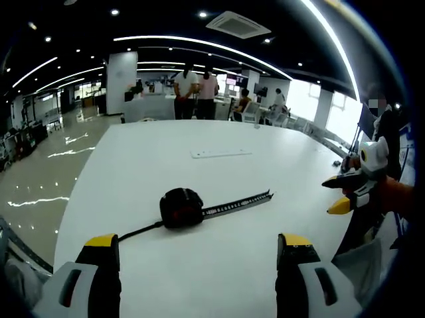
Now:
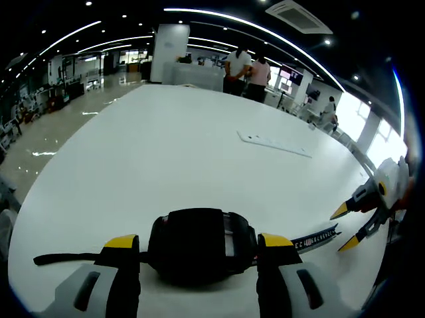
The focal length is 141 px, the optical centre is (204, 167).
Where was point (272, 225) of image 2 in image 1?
[220, 199]
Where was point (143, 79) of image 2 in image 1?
[100, 113]
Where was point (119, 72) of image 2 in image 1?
[76, 108]
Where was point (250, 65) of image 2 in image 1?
[197, 82]
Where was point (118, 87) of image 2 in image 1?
[77, 125]
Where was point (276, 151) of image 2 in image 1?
[220, 157]
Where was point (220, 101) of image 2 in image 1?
[174, 128]
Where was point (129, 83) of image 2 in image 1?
[86, 119]
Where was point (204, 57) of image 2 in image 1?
[154, 80]
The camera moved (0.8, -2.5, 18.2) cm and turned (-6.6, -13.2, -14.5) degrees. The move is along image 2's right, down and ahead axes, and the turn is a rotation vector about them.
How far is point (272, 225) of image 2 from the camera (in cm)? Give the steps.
Same point in image 1: (220, 199)
Lens distortion: too large to triangulate
Estimated depth ≈ 18.1 cm
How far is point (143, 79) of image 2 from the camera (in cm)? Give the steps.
Same point in image 1: (100, 113)
Lens distortion: too large to triangulate
Estimated depth ≈ 435.9 cm
